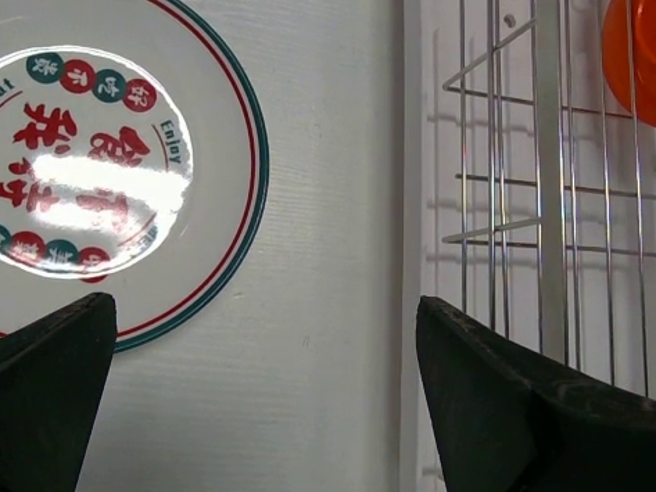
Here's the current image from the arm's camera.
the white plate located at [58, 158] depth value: 0.27 m
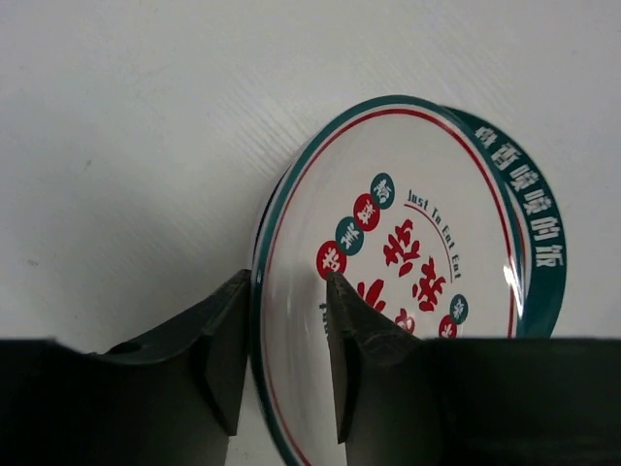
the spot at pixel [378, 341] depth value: 0.08 m
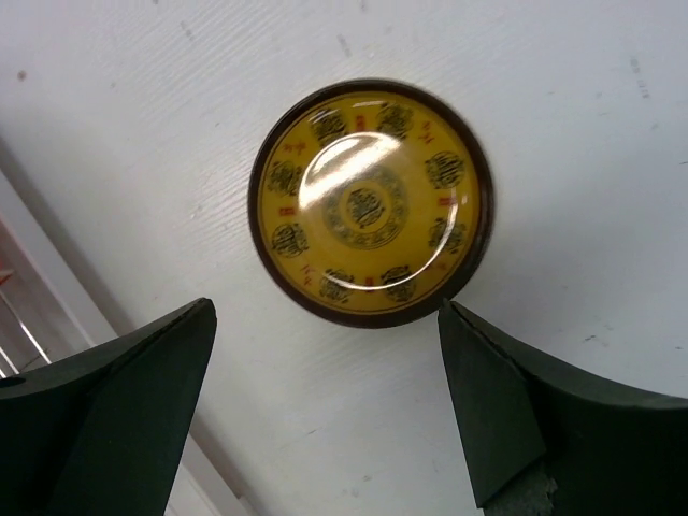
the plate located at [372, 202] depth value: 0.27 m
